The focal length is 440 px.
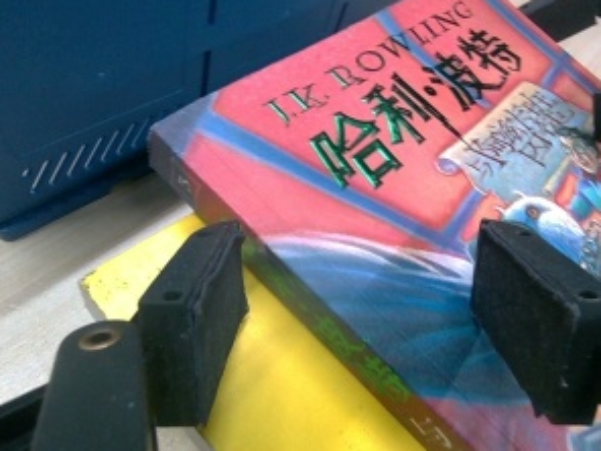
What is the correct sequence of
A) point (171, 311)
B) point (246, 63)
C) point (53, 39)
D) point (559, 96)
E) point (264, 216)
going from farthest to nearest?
point (246, 63) > point (559, 96) > point (53, 39) > point (264, 216) > point (171, 311)

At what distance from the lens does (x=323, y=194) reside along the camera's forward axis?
0.10m

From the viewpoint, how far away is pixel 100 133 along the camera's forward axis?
0.15 metres

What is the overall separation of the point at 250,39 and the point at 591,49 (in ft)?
1.14

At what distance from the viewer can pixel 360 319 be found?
0.09 meters

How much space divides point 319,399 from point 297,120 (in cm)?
6.4

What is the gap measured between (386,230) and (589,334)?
46 mm

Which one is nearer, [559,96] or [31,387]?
[31,387]

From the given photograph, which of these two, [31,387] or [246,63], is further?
[246,63]

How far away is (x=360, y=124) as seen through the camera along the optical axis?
116mm

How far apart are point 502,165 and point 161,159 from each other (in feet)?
0.31

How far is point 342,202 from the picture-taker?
0.323 ft

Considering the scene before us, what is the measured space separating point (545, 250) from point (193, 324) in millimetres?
61

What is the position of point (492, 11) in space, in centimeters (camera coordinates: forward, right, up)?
(18.2, 8.1, 9.1)

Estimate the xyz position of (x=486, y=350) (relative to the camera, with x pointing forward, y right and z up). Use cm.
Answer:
(8.8, 3.8, -2.6)

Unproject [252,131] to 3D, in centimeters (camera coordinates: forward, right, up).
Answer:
(10.2, -1.1, 2.2)

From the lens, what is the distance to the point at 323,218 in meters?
0.10

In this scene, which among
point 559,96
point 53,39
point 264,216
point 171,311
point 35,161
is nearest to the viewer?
point 171,311

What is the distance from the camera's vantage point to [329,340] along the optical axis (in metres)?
0.09

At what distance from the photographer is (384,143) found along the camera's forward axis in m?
0.12

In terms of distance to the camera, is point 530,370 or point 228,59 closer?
point 530,370

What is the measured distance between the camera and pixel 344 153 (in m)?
0.11

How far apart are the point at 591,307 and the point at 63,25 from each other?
13.2cm
